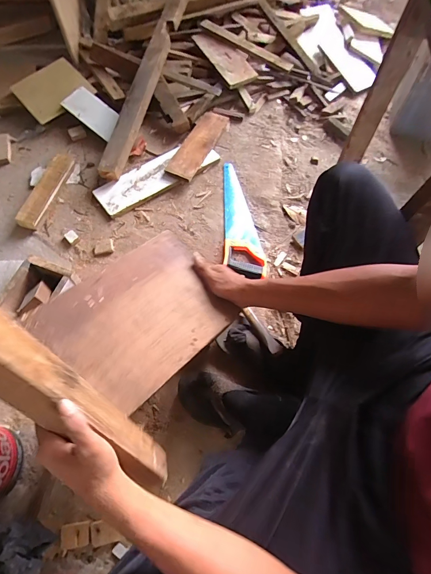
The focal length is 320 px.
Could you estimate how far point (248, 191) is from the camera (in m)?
1.02

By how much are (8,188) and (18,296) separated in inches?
18.22

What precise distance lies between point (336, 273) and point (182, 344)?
27.4 cm

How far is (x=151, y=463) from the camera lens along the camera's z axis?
1.381 feet

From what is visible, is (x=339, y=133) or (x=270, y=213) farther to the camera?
(x=339, y=133)

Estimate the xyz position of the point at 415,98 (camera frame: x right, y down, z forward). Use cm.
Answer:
(66.3, -62.5, 110.6)

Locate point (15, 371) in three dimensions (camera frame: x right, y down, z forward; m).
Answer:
(-0.190, 0.081, 0.302)

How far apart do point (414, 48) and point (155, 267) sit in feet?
2.47

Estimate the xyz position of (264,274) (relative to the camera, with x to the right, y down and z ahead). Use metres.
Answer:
(0.129, -0.033, 0.860)

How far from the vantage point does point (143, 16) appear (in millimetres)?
1257

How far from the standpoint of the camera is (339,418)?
428 millimetres

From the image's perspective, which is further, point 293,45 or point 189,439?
point 293,45

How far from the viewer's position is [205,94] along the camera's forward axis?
3.716 feet

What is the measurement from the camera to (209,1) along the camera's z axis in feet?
4.33

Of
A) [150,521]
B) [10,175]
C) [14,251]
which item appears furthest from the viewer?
[10,175]

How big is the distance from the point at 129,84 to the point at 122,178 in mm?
435

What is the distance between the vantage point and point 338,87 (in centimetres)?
124.9

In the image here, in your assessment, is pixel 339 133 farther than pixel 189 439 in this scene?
Yes

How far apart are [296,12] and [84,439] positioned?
173.1 cm

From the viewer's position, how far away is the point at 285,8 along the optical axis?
1.42 meters

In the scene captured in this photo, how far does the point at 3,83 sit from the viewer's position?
120.1 cm

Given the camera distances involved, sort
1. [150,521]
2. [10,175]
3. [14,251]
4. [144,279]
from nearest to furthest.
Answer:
[150,521], [144,279], [14,251], [10,175]

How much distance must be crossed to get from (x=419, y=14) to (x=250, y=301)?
0.69 metres
